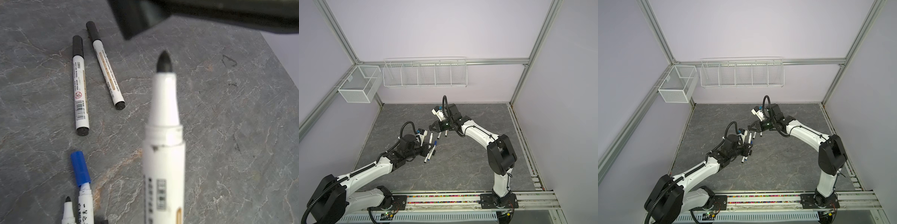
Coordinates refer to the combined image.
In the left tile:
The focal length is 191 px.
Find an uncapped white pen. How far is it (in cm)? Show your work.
Position in the image: (164, 163)
Opposite edges: (143, 180), (184, 180)
Apparent size = 184 - 143 = 41 px
Physical size ≈ 1.2 cm
Depth = focal length * physical size / apparent size = 191 * 1.2 / 41 = 5.6 cm
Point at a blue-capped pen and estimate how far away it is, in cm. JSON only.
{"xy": [85, 221], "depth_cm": 18.1}
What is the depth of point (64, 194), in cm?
19.4
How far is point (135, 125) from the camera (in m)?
0.260
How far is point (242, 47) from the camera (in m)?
0.482
